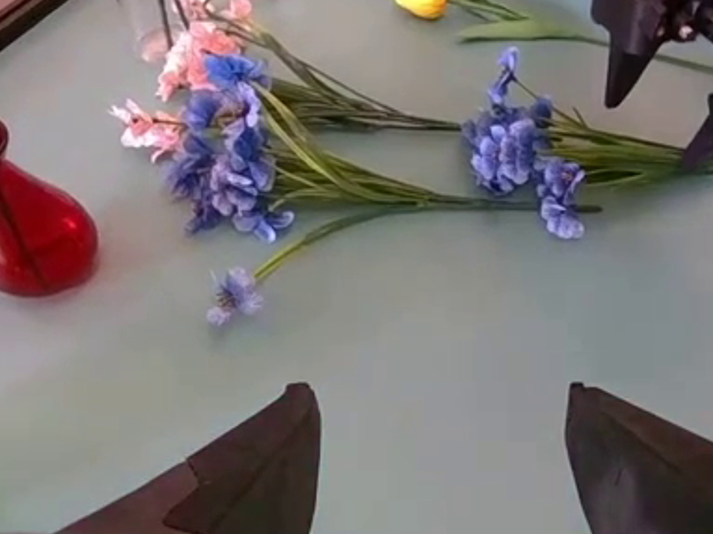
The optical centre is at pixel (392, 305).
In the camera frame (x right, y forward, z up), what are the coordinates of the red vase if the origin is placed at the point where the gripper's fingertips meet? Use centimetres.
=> [-21.1, 22.0, 6.3]
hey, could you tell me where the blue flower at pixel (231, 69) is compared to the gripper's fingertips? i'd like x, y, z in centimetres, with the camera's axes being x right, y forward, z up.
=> [-10.1, 22.8, 15.1]
